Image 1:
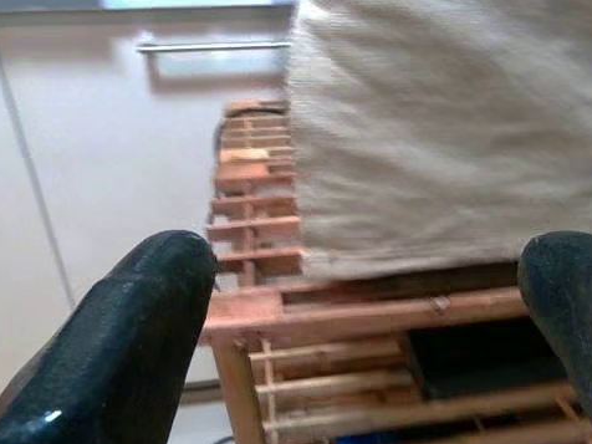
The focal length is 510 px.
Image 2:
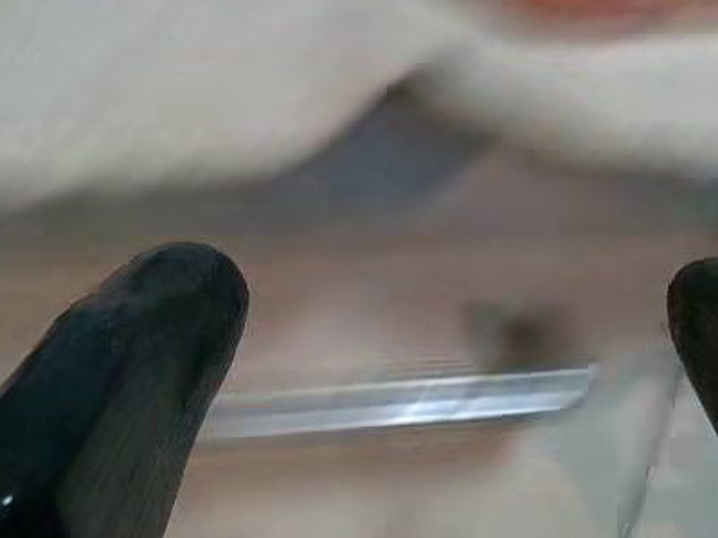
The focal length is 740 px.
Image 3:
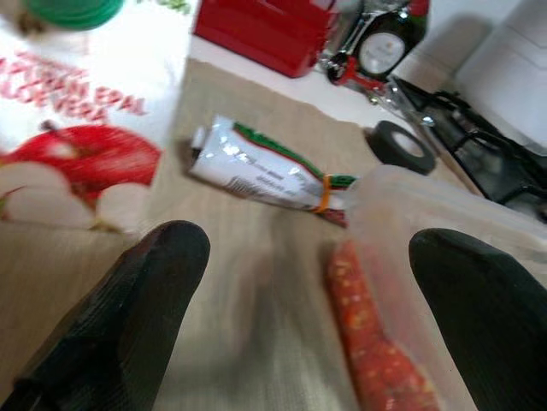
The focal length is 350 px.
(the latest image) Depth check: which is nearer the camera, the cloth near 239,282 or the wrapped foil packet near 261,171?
The cloth.

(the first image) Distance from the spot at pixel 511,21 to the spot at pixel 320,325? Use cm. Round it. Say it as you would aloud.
Twenty centimetres.

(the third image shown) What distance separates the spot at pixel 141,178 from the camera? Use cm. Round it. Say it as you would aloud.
Thirteen centimetres.

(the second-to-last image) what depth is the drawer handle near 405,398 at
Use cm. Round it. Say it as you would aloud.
Twenty-one centimetres.

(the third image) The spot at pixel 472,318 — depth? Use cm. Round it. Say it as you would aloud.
Eight centimetres.

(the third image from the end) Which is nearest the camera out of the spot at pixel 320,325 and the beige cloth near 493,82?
The beige cloth near 493,82.

